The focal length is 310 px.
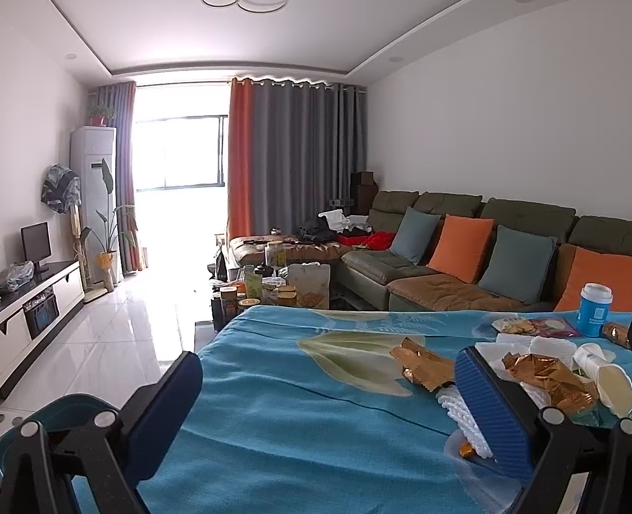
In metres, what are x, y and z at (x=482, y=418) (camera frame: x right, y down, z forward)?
(0.051, 0.050, 0.078)

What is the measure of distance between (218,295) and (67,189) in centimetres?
213.8

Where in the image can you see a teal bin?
(69, 415)

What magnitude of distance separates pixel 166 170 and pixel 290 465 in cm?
365.9

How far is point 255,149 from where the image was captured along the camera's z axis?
321.5 centimetres

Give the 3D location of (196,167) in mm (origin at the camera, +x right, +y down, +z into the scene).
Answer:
(-1379, -1022, 3325)

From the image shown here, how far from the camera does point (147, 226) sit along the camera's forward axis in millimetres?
3282

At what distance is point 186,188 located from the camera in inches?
131.96

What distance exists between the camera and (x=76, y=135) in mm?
2237

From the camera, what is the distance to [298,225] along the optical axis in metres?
3.497

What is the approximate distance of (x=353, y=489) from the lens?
0.157 meters

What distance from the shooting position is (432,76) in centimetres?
228.8

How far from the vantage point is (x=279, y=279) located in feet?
3.915

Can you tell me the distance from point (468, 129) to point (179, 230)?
3144 mm

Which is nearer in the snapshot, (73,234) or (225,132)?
(73,234)

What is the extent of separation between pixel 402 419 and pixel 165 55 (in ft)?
10.576

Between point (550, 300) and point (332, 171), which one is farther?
point (332, 171)

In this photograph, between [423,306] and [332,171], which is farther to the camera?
[332,171]
